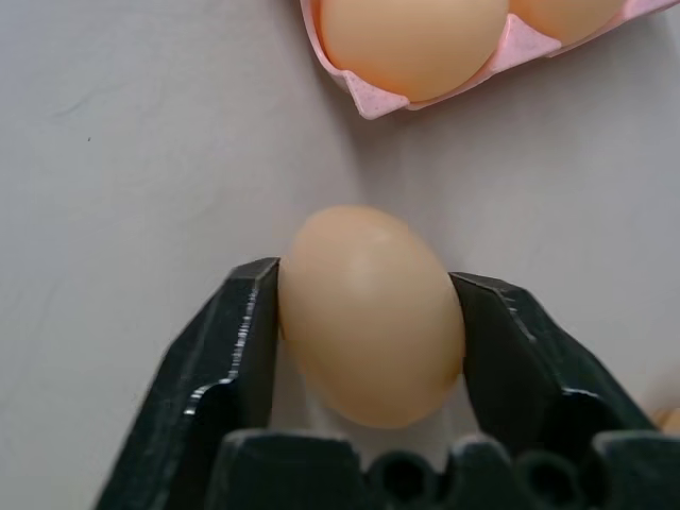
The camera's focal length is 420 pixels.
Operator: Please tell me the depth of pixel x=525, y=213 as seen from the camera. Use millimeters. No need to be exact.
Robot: 124
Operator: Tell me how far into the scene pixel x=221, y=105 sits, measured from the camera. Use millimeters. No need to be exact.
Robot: 115
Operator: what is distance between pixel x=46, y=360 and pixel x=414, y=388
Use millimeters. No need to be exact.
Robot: 83
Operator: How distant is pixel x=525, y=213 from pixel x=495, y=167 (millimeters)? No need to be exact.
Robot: 16
